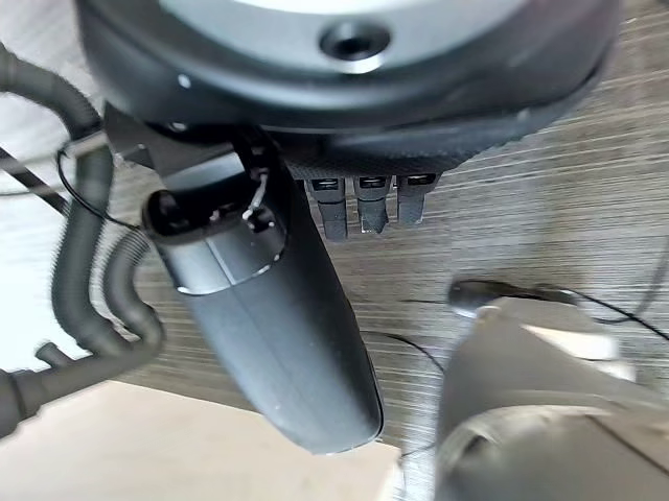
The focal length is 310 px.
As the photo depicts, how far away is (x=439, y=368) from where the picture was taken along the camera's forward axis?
613 mm

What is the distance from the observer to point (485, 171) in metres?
0.540

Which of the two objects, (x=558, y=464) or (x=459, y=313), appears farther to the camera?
(x=459, y=313)

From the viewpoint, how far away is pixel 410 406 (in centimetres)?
65.2

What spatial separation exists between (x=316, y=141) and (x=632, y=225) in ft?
1.987

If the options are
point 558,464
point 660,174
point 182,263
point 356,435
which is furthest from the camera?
point 660,174

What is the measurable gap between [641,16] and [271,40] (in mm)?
669

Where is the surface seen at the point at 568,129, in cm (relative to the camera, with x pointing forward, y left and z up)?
(48.3, -36.3, 20.3)

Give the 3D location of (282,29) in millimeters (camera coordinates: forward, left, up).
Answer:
(39, 6, 29)

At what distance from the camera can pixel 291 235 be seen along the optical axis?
6.7 cm

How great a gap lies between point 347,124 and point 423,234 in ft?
1.885

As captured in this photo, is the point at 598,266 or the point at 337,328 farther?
the point at 598,266

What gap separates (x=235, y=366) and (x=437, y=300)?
1.881ft

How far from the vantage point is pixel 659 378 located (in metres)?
0.471

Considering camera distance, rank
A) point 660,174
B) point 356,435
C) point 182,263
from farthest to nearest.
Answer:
point 660,174 → point 356,435 → point 182,263

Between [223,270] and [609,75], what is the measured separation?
0.640 m

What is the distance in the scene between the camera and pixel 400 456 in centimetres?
66.0

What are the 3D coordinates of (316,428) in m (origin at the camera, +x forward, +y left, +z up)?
(0.087, 0.005, -0.047)

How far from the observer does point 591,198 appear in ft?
1.580

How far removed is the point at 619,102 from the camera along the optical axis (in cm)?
45.1

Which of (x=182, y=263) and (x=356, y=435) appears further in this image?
(x=356, y=435)

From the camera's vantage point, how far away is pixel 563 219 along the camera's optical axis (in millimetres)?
501
